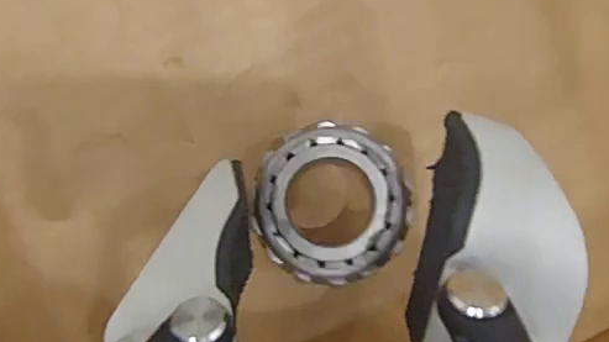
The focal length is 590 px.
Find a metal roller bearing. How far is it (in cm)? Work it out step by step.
Pixel: (318, 263)
Opposite edges: (332, 122), (332, 284)
Size in pixels = 284 − 122 = 162 px
True size ≈ 3.7 cm
Distance from the camera = focal length × true size ÷ size in pixels = 590 × 3.7 ÷ 162 = 13.5 cm
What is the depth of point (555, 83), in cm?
15.2
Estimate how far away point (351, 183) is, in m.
0.151
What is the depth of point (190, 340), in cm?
8.4
